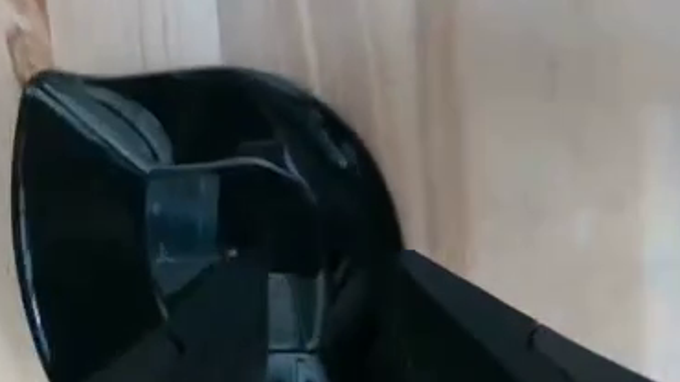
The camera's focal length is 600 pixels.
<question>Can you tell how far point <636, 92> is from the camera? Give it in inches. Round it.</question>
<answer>5 in.</answer>
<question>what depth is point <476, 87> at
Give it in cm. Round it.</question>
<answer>13 cm.</answer>
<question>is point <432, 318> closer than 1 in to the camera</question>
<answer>Nope.</answer>
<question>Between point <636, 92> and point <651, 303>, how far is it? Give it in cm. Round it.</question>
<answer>5 cm.</answer>
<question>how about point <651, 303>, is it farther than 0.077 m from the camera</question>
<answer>Yep.</answer>
